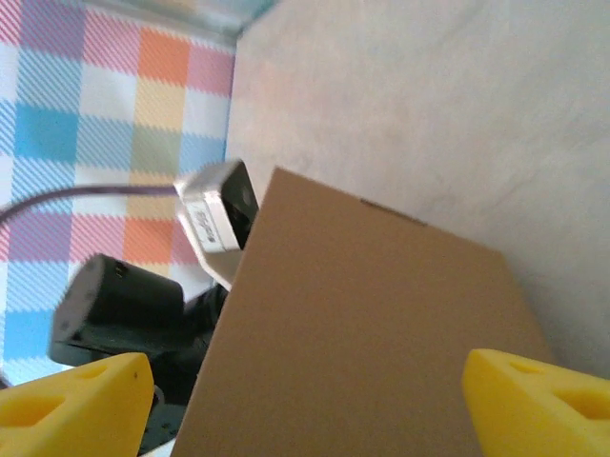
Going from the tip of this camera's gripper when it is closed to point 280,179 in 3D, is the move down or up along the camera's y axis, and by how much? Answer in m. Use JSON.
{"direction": "up", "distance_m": 0.061}

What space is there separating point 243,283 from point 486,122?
205mm

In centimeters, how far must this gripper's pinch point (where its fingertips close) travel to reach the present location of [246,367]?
2.6

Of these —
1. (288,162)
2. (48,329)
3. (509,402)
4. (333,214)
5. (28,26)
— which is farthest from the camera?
(48,329)

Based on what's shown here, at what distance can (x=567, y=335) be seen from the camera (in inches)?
7.84

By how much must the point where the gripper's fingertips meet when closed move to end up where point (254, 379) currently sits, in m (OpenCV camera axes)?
(-0.015, 0.008, 0.016)

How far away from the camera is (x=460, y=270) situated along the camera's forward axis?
0.618 feet

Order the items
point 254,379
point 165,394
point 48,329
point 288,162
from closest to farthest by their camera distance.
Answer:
1. point 254,379
2. point 165,394
3. point 288,162
4. point 48,329

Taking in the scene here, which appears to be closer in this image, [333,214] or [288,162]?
[333,214]

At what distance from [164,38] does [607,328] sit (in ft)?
2.526

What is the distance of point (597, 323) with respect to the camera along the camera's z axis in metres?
0.188

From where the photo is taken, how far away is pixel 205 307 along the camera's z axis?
26.0 cm

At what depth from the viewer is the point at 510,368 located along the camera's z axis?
0.077 m

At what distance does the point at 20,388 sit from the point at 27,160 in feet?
2.258

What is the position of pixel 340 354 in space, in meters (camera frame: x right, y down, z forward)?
(0.013, 0.042, 0.125)

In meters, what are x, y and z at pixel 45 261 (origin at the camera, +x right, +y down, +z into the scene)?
(-0.443, 0.055, 0.644)

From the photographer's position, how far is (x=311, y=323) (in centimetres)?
13.1

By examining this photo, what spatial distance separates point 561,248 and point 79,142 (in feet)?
2.332

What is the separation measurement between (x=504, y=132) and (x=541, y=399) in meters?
0.213

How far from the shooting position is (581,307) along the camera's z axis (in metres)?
0.194

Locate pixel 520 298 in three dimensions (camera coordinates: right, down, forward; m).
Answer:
(0.115, 0.036, 0.194)

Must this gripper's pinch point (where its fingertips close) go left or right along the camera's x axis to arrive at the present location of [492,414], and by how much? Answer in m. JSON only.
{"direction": "right", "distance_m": 0.041}

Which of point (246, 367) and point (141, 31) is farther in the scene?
point (141, 31)

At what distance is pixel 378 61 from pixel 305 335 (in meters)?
0.302

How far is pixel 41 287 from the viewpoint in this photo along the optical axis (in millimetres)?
647

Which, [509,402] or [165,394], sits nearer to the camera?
[509,402]

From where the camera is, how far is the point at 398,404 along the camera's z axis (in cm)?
12.0
